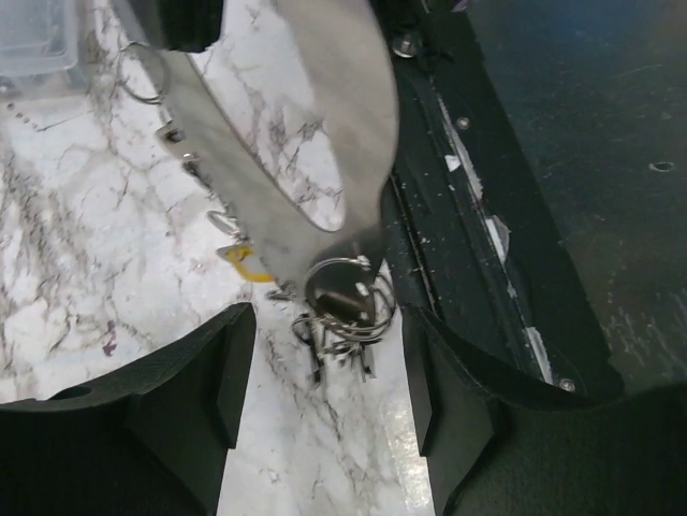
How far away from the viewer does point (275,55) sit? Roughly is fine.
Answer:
39 centimetres, roughly.
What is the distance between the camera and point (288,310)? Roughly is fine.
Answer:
The depth is 31 centimetres.
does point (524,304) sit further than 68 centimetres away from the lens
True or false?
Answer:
False.
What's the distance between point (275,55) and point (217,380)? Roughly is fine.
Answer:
Close to 37 centimetres.
